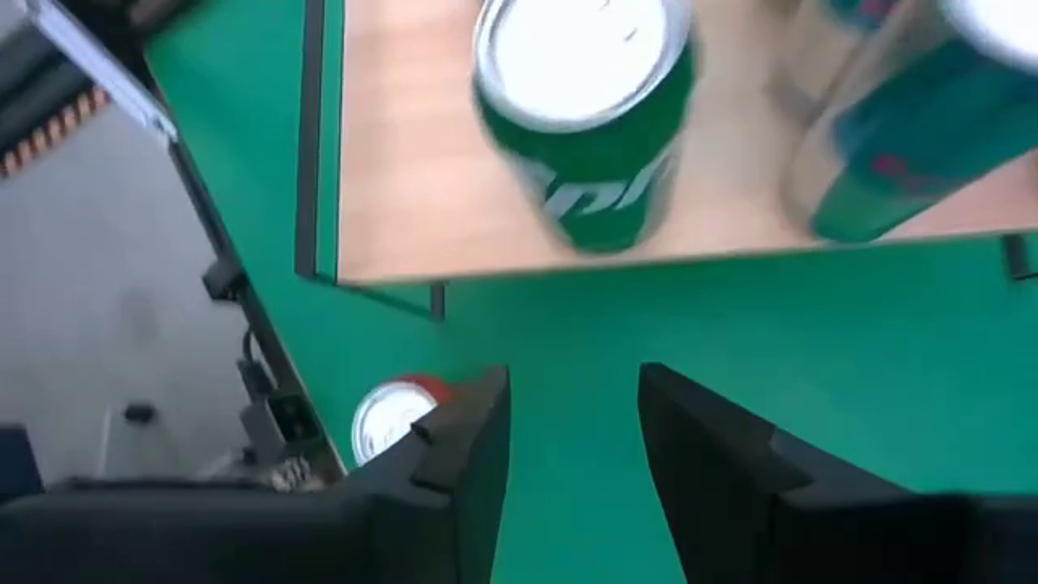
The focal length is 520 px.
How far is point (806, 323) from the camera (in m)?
0.364
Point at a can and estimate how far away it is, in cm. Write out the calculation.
Position in the image: (586, 62)
Opposite edges: (485, 126), (681, 126)
Apparent size = 681 - 485 = 196 px
Physical size ≈ 5.4 cm
Depth = focal length × physical size / apparent size = 520 × 5.4 / 196 = 14.3 cm
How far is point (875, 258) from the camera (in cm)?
36.0
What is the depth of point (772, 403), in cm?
36.1
